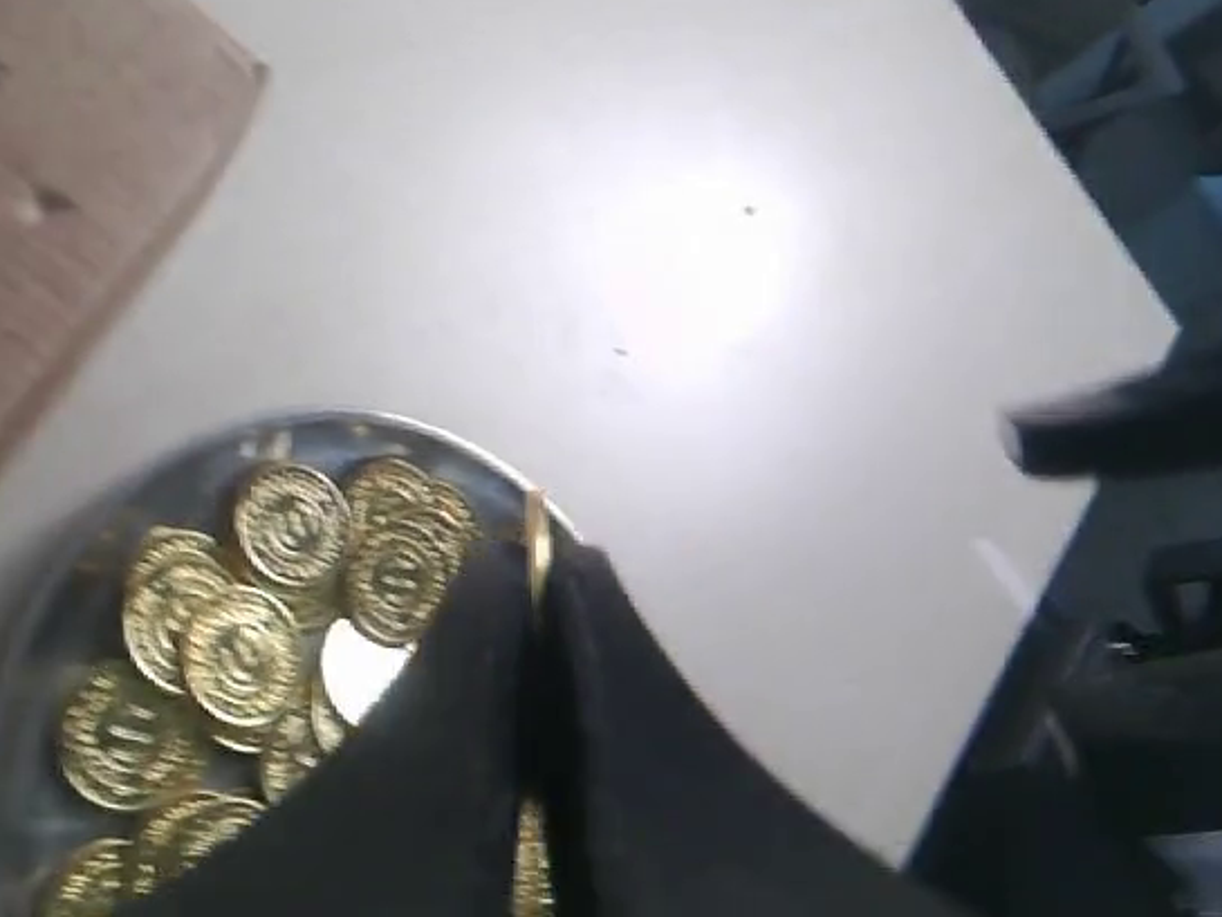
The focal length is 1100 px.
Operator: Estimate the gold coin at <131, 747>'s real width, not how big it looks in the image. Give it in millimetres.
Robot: 35 mm
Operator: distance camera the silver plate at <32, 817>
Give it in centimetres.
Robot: 24.8 cm
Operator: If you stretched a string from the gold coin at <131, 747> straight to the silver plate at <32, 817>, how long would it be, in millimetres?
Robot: 25 mm
